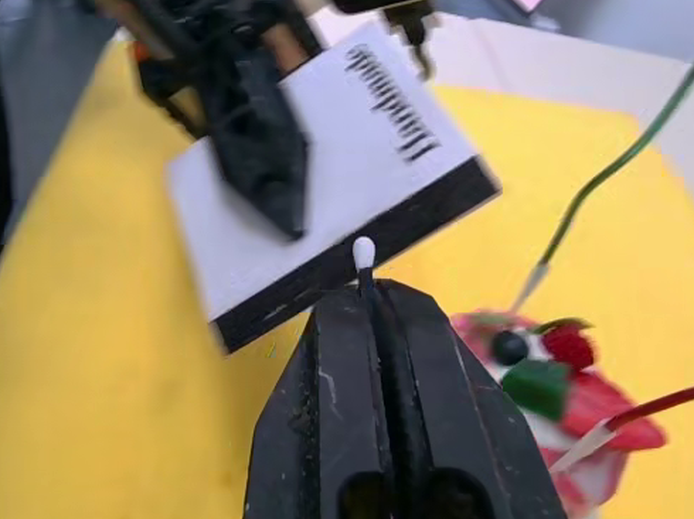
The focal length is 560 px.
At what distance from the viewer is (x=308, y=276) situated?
0.15 meters

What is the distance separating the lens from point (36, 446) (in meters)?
0.20

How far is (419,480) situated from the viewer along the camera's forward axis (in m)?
0.06

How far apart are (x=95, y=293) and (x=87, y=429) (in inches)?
2.63

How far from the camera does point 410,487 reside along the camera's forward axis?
6.3 centimetres

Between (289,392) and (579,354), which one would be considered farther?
(579,354)

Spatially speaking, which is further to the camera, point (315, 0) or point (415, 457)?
point (315, 0)

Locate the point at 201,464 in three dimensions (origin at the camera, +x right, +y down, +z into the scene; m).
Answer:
(-0.056, 0.079, 0.214)

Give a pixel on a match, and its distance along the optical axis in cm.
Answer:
(361, 259), 10.8 cm

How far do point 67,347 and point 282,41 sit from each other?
0.508ft

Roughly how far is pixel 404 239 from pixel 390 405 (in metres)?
0.08

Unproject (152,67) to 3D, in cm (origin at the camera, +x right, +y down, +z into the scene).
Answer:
(-6.5, -6.5, 18.1)

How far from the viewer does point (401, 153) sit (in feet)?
0.49

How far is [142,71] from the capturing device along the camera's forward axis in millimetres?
184

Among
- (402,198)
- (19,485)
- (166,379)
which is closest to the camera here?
(402,198)

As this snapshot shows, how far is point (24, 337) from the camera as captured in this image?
0.23 metres

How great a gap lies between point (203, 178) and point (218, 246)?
25mm

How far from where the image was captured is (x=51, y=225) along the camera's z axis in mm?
272
